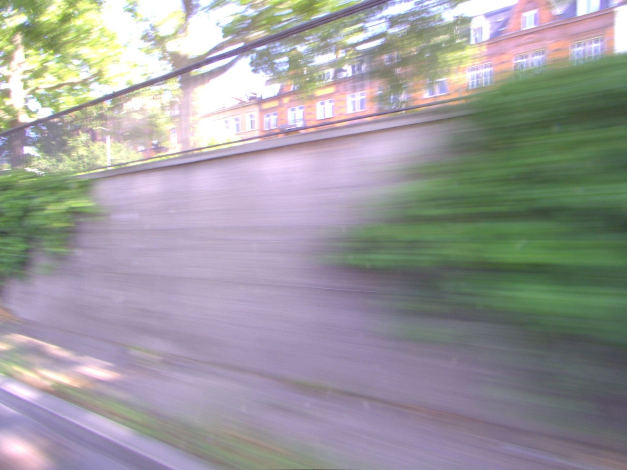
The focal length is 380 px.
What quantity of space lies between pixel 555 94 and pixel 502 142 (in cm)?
39

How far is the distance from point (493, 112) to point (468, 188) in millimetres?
452

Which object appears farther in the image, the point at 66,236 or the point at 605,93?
the point at 66,236

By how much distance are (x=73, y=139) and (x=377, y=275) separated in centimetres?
507

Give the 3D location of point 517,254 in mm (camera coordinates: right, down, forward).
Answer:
(1154, 106, 2185)

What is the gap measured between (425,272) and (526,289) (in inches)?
27.0

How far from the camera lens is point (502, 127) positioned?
2338mm

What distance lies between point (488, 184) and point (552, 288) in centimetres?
66

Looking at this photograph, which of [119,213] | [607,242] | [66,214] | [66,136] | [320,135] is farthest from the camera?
[66,136]

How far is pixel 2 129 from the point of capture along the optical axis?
692 centimetres

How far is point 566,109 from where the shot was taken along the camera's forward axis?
2104mm

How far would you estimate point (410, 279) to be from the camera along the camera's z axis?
272 centimetres

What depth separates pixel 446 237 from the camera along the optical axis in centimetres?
239

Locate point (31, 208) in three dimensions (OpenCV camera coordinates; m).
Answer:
(-4.14, -0.37, 5.63)

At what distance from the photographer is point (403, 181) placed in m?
2.92

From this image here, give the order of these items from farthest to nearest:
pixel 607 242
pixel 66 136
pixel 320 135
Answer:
pixel 66 136 > pixel 320 135 > pixel 607 242

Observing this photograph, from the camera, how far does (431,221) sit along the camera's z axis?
259 centimetres

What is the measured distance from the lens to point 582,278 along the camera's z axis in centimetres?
204

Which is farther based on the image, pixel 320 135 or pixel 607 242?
pixel 320 135

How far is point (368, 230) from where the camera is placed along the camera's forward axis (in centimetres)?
295

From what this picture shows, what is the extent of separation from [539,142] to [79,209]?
5.48m

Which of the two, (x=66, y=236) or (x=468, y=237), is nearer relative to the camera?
(x=468, y=237)

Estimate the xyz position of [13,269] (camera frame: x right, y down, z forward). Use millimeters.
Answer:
(-4957, 550, 6322)
